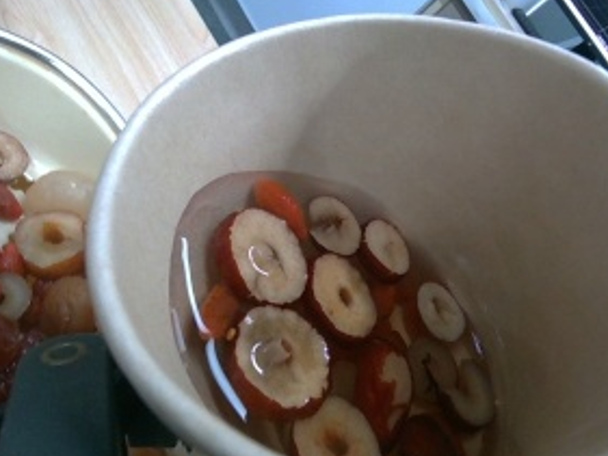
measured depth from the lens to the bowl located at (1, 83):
13.5 centimetres
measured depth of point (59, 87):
14.0 centimetres
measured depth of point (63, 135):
14.4 centimetres
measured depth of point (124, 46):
36.6 centimetres
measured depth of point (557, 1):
154.8 centimetres
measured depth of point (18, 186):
14.1 centimetres
